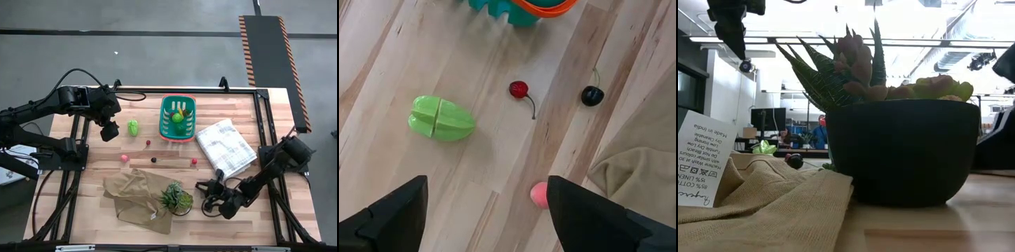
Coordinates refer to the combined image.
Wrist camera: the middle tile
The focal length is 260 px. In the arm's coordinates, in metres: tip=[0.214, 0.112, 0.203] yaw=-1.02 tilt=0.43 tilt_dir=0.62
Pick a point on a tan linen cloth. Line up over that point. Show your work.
Tan linen cloth: pixel (658, 165)
Going straight down, the gripper lands at: (483, 173)
Gap right in the picture ≈ 0.211 m
Gap up in the picture ≈ 0.010 m
Picture right, in the arm's axes = (cos(yaw), sin(yaw)) = (cos(-1.02), sin(-1.02)) = (0.523, -0.852)
Picture up, in the arm's axes = (-sin(yaw), cos(yaw)) = (0.852, 0.523)
Move = gap right × picture right + gap up × picture up = 0.211 × (0.523, -0.852) + 0.010 × (0.852, 0.523) = (0.119, -0.175) m
New position = tip + move = (0.214, 0.112) + (0.119, -0.175) = (0.333, -0.063) m
Distance to move = √(0.119² + (-0.175)²) = 0.212 m
Already lined up (within 0.02 m)? 0.212 ≥ 0.02, so no
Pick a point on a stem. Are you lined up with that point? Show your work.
Stem: pixel (597, 76)
Going straight down, the gripper lands at: (483, 173)
Gap right in the picture ≈ 0.147 m
Gap up in the picture ≈ 0.125 m
Picture right, in the arm's axes = (cos(yaw), sin(yaw)) = (cos(-1.02), sin(-1.02)) = (0.523, -0.852)
Picture up, in the arm's axes = (-sin(yaw), cos(yaw)) = (0.852, 0.523)
Move = gap right × picture right + gap up × picture up = 0.147 × (0.523, -0.852) + 0.125 × (0.852, 0.523) = (0.183, -0.060) m
New position = tip + move = (0.214, 0.112) + (0.183, -0.060) = (0.397, 0.052) m
Distance to move = √(0.183² + (-0.060)²) = 0.193 m
Lined up (within 0.02 m)? 0.193 ≥ 0.02, so no
